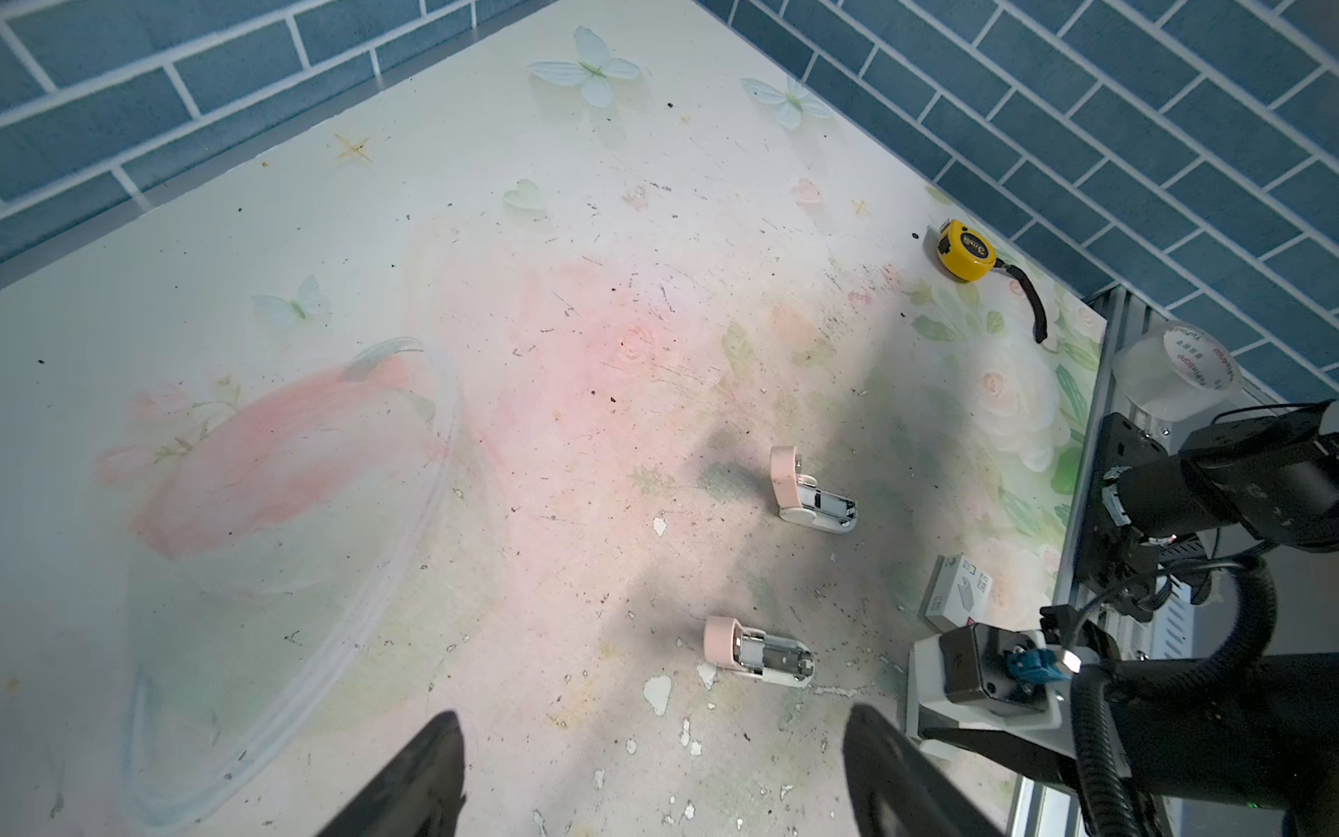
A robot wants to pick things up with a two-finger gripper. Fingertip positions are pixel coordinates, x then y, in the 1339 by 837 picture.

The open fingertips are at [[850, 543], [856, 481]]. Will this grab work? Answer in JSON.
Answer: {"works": false, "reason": "slips"}

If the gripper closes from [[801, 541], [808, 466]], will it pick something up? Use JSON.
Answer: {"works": true}

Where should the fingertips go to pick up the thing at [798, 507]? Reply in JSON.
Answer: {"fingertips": [[800, 534], [808, 469]]}

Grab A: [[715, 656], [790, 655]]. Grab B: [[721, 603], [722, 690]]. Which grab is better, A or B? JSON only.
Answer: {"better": "B", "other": "too_narrow"}

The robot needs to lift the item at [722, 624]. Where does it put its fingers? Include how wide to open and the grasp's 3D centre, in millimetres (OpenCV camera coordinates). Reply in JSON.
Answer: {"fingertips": [[748, 697], [755, 612]], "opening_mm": 48, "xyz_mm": [65, 118, 301]}

